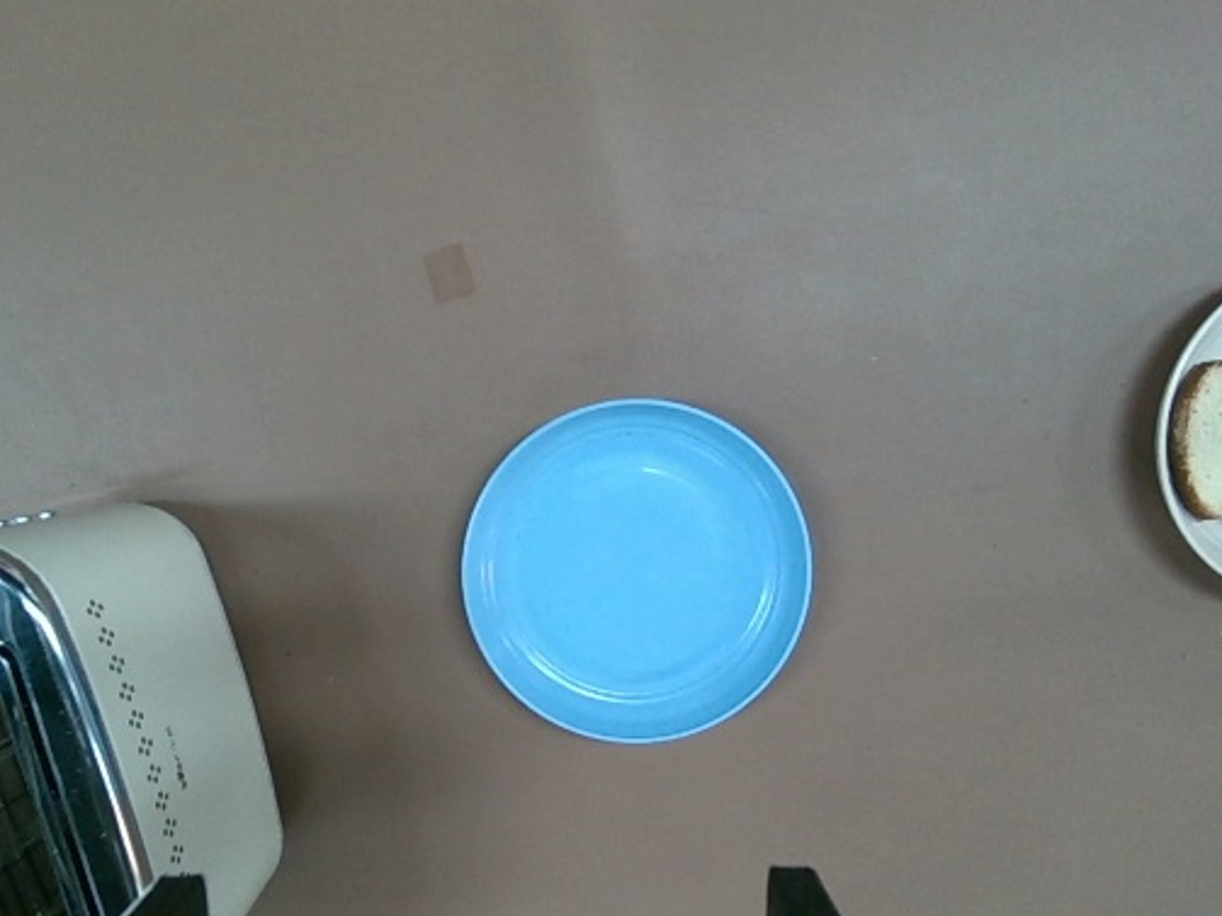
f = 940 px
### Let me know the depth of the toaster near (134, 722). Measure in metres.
About 0.42 m.

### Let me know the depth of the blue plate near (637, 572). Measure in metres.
About 0.55 m.

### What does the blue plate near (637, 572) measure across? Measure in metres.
About 0.20 m.

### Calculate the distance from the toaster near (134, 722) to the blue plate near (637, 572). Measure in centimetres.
About 28 cm.

